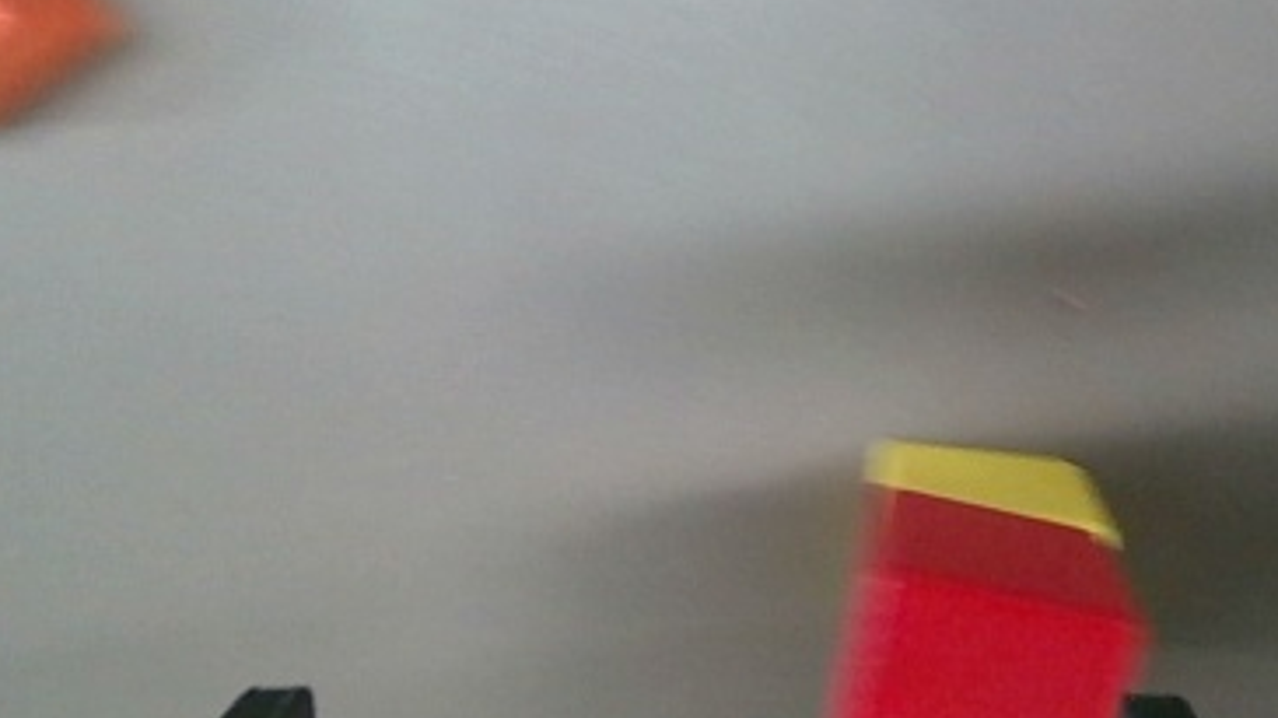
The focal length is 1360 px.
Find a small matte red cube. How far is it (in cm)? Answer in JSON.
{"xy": [978, 691], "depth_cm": 23.9}
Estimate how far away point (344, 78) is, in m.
0.332
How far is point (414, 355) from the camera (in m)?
0.339
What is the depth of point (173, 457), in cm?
34.5
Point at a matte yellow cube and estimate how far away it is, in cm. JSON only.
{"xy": [996, 485], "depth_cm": 30.6}
